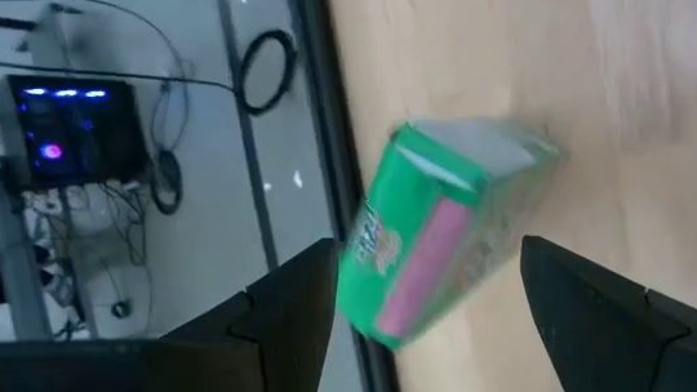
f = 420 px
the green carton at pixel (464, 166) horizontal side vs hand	right
